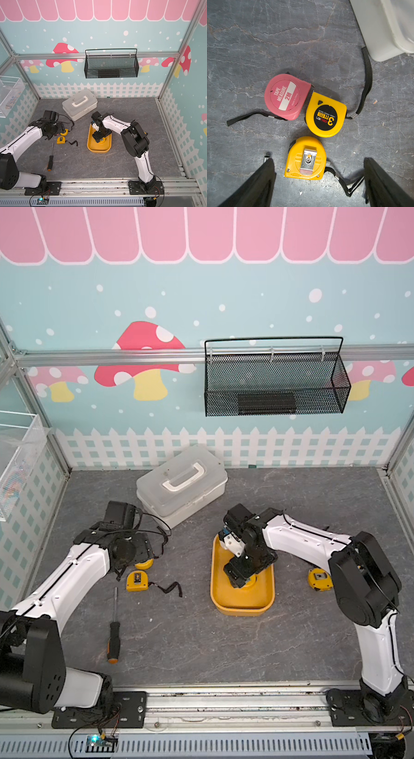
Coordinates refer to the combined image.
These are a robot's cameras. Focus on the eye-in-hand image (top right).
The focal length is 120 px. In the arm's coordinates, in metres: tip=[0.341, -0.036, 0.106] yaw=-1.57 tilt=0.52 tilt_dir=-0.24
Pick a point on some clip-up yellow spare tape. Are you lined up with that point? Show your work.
Clip-up yellow spare tape: pixel (305, 172)
Spot straight below the gripper: (310, 138)
Error right in the image: about -0.009 m
Error up in the image: about -0.043 m
Image right, in the arm's axes = (cos(yaw), sin(yaw)) = (cos(-1.57), sin(-1.57)) = (0.001, -1.000)
Image up, in the arm's axes = (-sin(yaw), cos(yaw)) = (1.000, 0.001)
Move = error right * image right + error up * image up = -0.009 * (0.001, -1.000) + (-0.043) * (1.000, 0.001) = (-0.043, 0.009) m
New position = tip + move = (0.341, -0.036) + (-0.043, 0.009) = (0.298, -0.027) m
Length of the move = sqrt((-0.043)^2 + 0.009^2) = 0.044 m
Lined up (within 0.02 m)? 0.044 >= 0.02, so no
